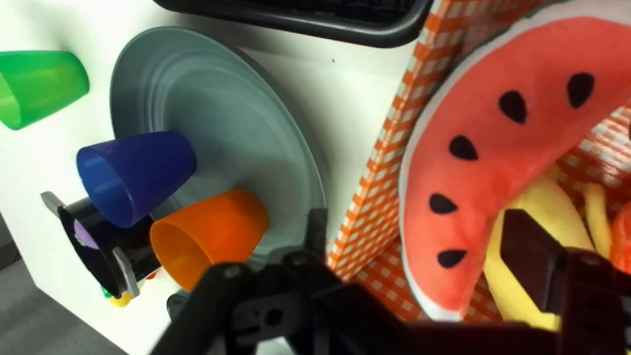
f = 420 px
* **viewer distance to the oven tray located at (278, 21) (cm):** 27
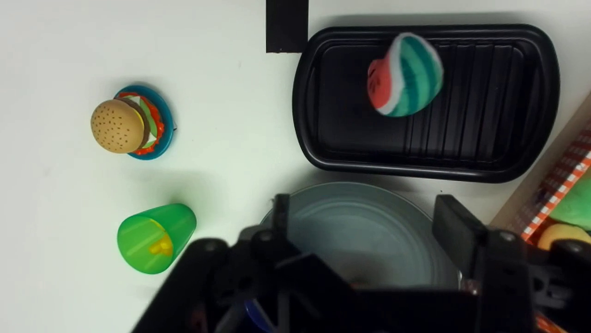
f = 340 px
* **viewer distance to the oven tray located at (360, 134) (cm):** 40
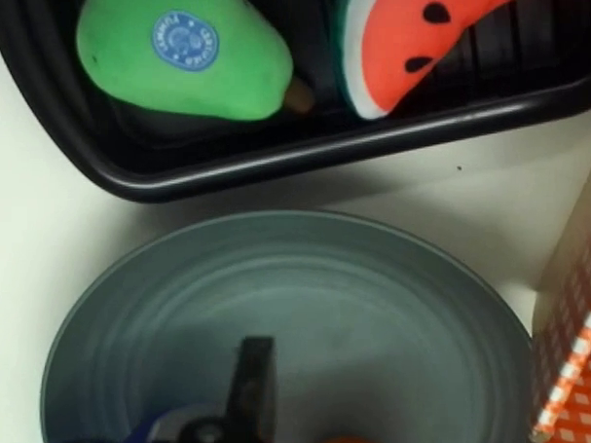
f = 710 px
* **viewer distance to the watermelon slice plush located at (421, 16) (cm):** 25
